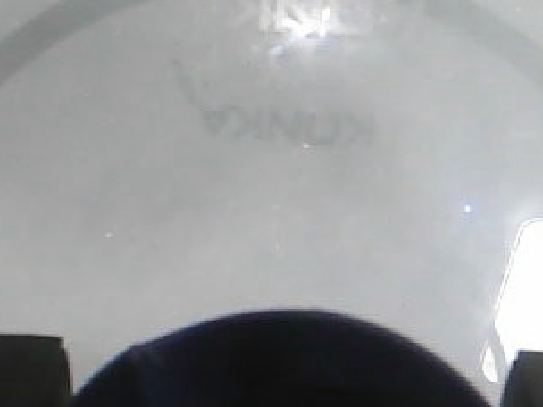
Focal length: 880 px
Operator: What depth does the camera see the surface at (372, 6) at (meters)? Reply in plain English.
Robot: From where the picture was taken, the surface at (372, 6) is about 0.162 m away.
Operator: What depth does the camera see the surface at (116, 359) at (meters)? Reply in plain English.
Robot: From where the picture was taken, the surface at (116, 359) is about 0.115 m away.
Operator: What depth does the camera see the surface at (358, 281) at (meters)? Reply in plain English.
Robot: From where the picture was taken, the surface at (358, 281) is about 0.175 m away.
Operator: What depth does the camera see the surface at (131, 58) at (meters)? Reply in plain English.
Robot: From where the picture was taken, the surface at (131, 58) is about 0.165 m away.
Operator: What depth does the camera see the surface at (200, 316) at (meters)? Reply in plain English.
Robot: From where the picture was taken, the surface at (200, 316) is about 0.177 m away.
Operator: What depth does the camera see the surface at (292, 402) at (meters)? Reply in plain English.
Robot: From where the picture was taken, the surface at (292, 402) is about 0.112 m away.
